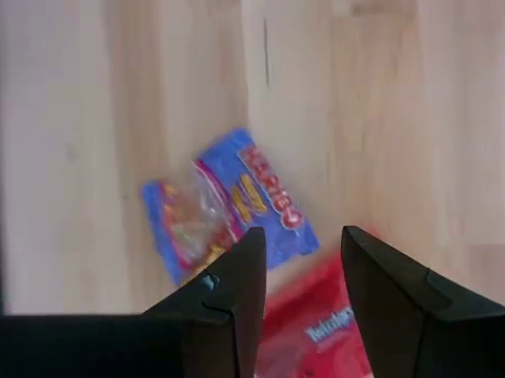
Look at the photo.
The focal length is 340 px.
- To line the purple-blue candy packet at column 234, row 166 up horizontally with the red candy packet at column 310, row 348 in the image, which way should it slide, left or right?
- Right.
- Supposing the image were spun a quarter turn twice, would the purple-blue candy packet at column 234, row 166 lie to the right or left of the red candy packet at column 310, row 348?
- Right.
